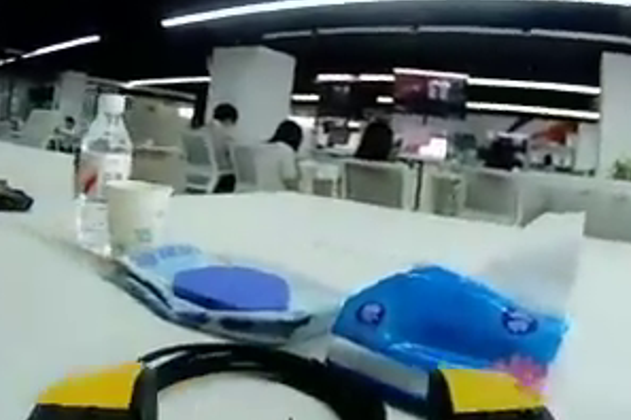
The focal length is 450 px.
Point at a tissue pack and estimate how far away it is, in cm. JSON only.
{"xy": [423, 319], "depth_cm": 24.7}
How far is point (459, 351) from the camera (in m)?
0.226
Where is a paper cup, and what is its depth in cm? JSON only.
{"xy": [137, 202], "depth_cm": 43.2}
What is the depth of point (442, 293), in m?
0.249
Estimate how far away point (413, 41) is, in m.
5.210
